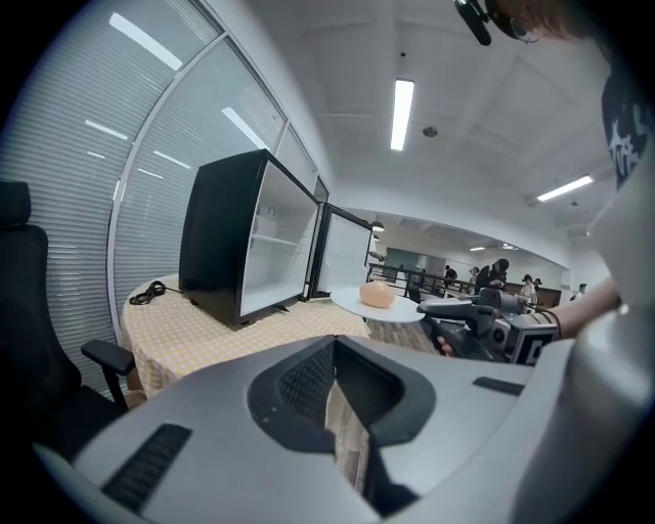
point (241, 277) observed depth (millimetres): 357
distance from camera to point (334, 141) (millimetres): 2731
depth to the egg at (377, 294) (millimetres): 196
range to the fridge at (246, 246) (millimetres): 354
more remote of point (333, 187) and point (214, 168): point (333, 187)
camera-to-point (374, 309) distance (millimetres): 191
point (280, 159) distance from viewpoint (millimetres): 1503
